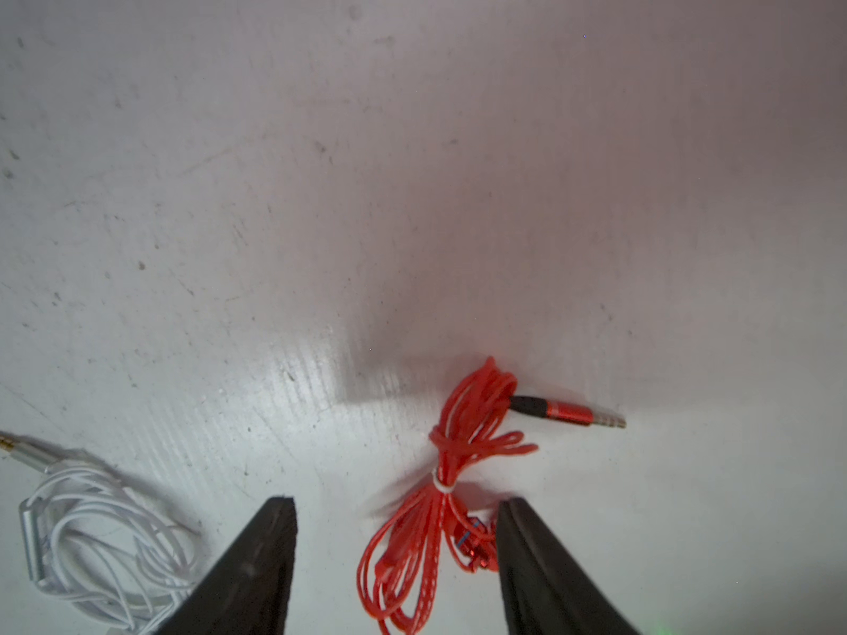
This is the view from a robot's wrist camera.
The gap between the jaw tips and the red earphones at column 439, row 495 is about 3 centimeters.
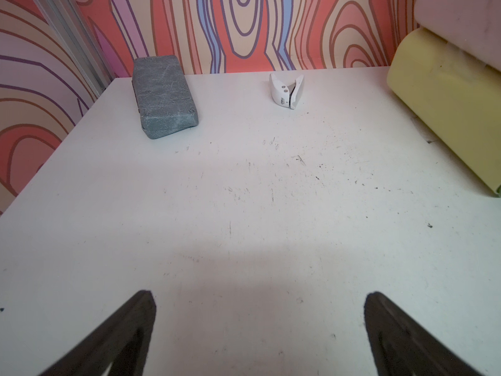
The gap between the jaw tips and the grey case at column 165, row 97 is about 27 centimeters.
